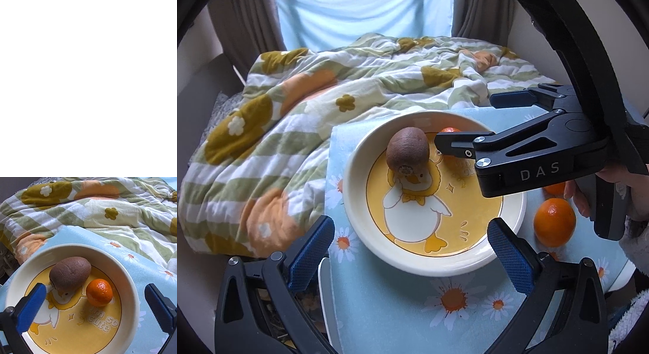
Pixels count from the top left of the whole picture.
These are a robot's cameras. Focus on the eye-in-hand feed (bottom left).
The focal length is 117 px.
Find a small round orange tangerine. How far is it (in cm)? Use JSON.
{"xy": [99, 292], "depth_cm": 13.7}
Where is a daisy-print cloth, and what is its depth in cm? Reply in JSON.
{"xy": [160, 274], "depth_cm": 18.5}
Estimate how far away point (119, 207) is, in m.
0.537
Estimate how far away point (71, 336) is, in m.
0.131
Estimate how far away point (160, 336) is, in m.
0.120
